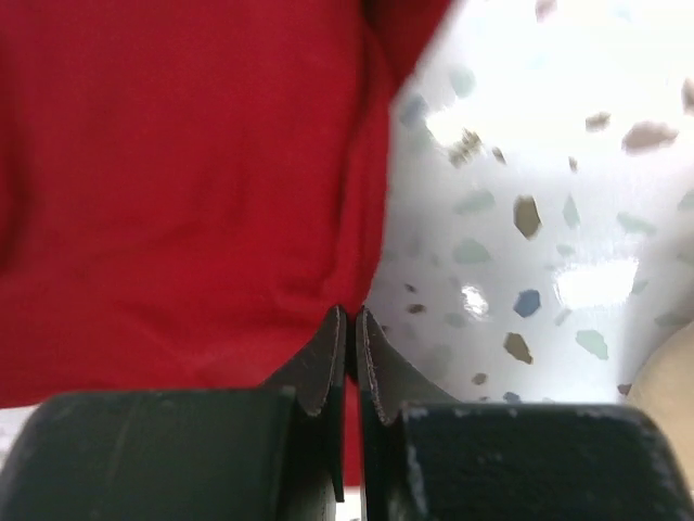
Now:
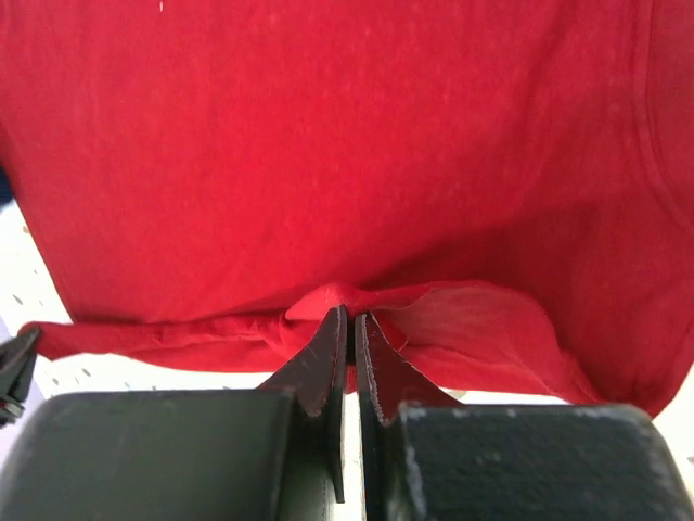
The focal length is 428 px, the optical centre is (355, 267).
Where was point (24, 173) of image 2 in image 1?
out of view
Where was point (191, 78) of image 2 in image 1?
out of view
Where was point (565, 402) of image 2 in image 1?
on the gripper
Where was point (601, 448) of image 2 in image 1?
on the gripper
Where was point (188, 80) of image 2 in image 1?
out of view
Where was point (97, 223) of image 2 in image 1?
out of view
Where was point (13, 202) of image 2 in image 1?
out of view
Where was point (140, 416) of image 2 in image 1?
on the gripper
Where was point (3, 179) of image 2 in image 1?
out of view
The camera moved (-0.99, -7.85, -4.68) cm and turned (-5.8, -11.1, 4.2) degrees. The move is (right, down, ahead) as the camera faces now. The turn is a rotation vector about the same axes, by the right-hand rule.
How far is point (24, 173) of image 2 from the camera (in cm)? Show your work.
Match in image 1: out of view, so can't triangulate
Estimated depth ~ 47.8 cm
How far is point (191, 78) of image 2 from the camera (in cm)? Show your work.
Match in image 1: out of view, so can't triangulate
Estimated depth ~ 31.5 cm
